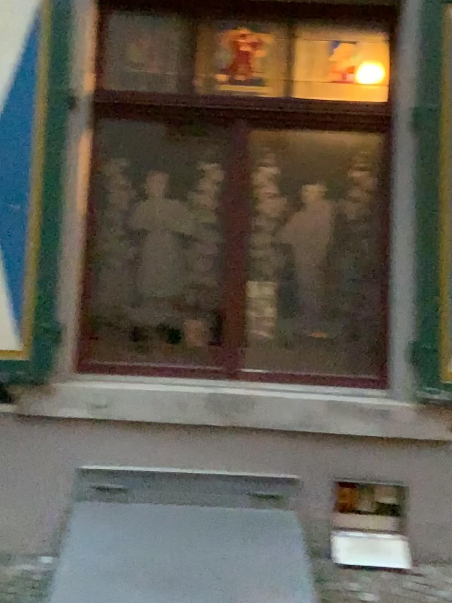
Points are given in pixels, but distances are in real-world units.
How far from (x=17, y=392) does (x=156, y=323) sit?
2.36ft

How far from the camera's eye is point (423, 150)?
3.99m

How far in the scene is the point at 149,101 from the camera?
13.7 feet

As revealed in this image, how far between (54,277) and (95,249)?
1.18ft

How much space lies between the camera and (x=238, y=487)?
3.93 meters

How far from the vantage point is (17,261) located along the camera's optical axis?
3.89 metres

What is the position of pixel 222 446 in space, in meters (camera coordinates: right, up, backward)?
(-0.02, -0.63, -3.94)

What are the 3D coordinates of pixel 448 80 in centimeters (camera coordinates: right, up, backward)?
(101, 100, -393)

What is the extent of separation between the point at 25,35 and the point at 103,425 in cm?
180

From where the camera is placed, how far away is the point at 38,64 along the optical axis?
392cm

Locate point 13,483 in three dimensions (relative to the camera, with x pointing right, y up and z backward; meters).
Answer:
(-0.93, -0.79, -3.94)

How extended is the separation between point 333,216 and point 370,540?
1.46 meters

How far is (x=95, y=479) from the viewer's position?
3.93 m

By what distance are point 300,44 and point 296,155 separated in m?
0.63

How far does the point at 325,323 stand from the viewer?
4198mm

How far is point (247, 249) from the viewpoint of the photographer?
13.8 ft

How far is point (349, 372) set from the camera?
4182 mm
